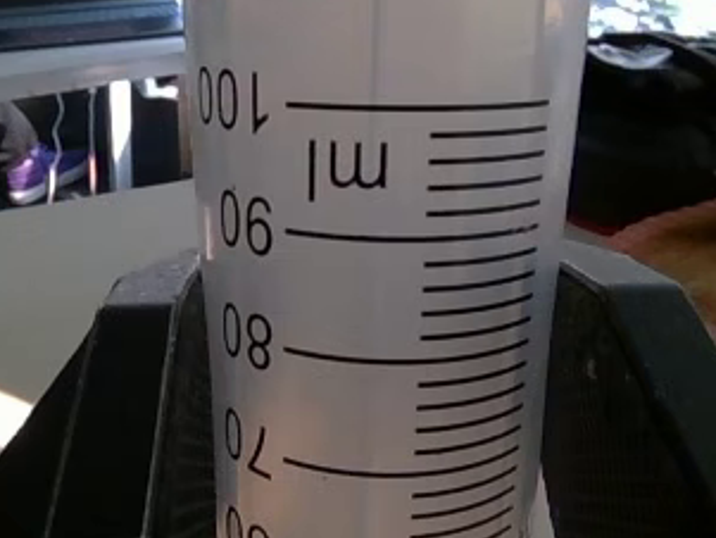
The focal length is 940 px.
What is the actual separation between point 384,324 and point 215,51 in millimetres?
27

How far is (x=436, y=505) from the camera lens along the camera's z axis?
3.38 inches

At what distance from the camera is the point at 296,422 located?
0.274ft

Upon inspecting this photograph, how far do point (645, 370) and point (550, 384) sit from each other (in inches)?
0.77

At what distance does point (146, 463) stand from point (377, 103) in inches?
1.26

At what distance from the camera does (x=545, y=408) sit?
92mm

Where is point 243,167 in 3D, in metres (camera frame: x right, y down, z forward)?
(-0.009, -0.008, 0.078)

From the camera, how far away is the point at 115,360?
73mm

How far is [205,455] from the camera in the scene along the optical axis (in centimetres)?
8.5

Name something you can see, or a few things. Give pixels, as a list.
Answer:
- large clear plastic syringe [381, 267]

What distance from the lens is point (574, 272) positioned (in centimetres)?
8.6

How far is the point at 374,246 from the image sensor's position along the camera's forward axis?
0.249 ft

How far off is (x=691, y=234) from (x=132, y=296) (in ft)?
1.460

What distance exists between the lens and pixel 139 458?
0.206ft

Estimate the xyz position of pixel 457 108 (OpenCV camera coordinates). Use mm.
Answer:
(8, -13, 74)
